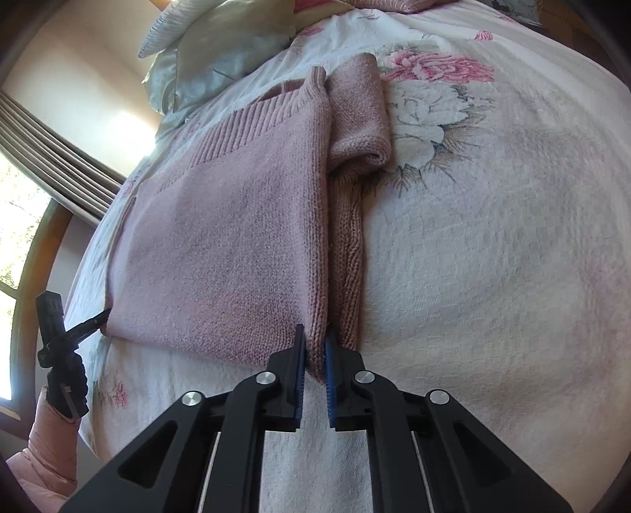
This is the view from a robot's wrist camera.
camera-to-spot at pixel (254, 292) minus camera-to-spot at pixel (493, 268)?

5 cm

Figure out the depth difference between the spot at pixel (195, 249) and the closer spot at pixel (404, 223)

6 cm

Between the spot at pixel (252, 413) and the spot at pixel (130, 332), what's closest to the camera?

the spot at pixel (252, 413)

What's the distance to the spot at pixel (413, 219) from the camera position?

11 cm

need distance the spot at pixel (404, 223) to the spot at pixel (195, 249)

15 cm

